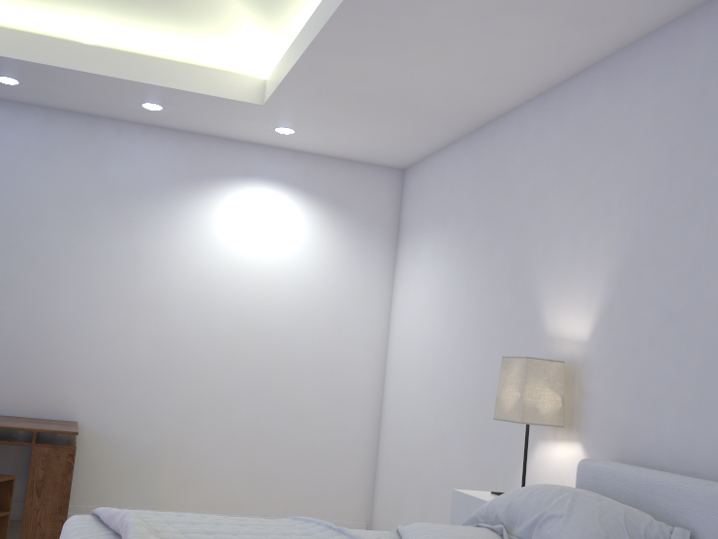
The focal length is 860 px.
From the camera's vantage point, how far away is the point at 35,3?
446cm

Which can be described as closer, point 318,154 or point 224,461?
point 224,461

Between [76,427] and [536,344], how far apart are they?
2569 mm

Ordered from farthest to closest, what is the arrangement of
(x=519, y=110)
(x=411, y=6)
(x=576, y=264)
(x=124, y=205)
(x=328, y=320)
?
1. (x=328, y=320)
2. (x=124, y=205)
3. (x=519, y=110)
4. (x=576, y=264)
5. (x=411, y=6)

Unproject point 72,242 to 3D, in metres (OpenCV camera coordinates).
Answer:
(-1.77, -0.16, 5.23)

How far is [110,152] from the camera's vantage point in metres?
5.36

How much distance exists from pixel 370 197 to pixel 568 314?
238 centimetres

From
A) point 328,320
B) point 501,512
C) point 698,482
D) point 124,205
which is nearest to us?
point 698,482

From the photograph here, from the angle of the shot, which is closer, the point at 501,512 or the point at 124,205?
the point at 501,512

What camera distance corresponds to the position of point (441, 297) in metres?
5.09

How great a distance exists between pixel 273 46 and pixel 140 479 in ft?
8.93

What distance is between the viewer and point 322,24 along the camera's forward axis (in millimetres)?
3717

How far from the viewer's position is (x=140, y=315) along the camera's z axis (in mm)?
5318

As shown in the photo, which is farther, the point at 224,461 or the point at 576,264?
the point at 224,461

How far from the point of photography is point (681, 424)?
118 inches

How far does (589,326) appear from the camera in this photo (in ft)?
11.8

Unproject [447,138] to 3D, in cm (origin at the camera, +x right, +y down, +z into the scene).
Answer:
(52, -78, 515)

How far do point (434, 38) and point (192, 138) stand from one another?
2295 millimetres

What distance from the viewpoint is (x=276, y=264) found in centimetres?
563

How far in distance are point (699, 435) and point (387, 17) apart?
6.54 ft

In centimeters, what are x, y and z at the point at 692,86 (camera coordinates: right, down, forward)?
(121, -66, 320)

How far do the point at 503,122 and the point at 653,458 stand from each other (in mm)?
2119

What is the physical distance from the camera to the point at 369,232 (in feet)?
19.2
